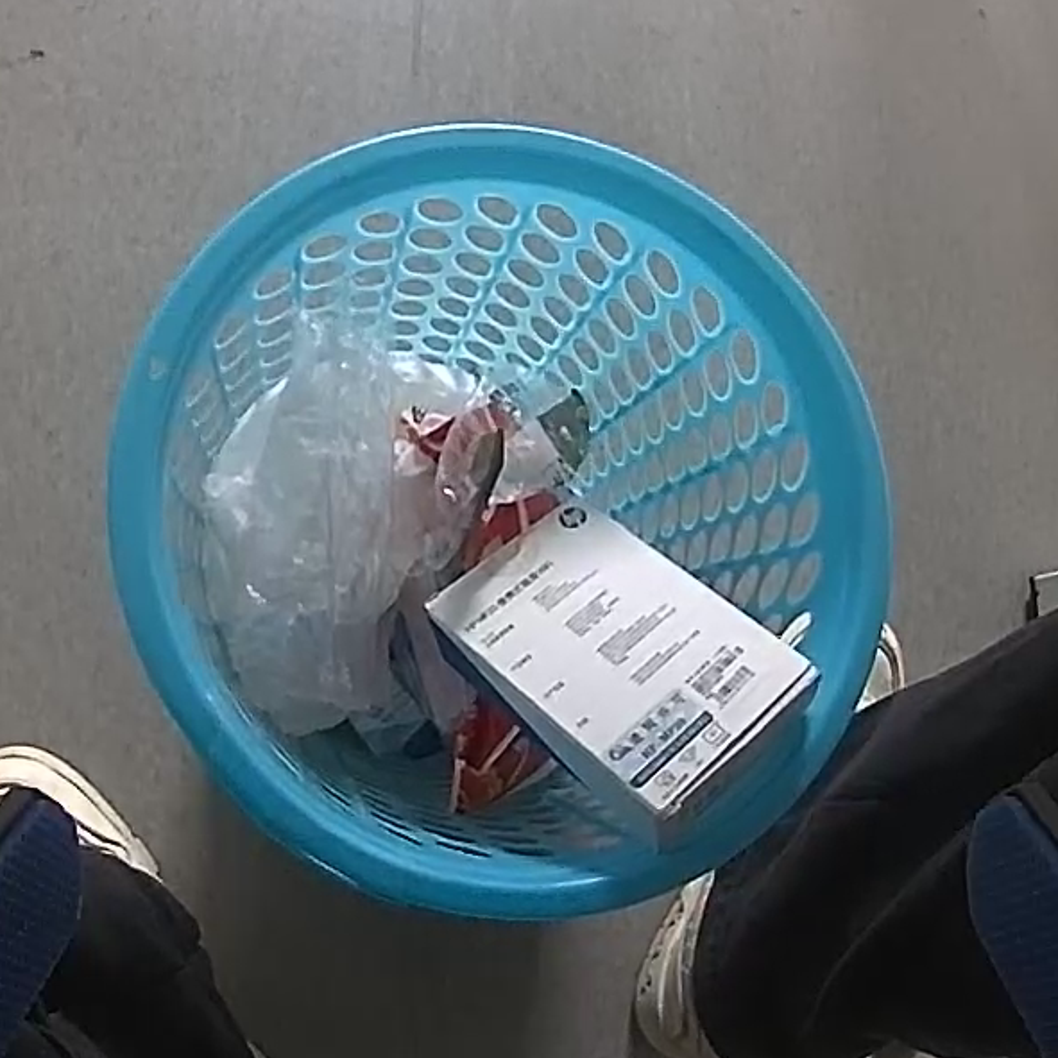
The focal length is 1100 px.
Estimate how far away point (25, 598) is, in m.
0.51
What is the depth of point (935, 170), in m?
0.72
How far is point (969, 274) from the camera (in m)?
0.71
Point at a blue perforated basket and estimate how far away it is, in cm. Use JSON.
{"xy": [491, 249], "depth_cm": 42.0}
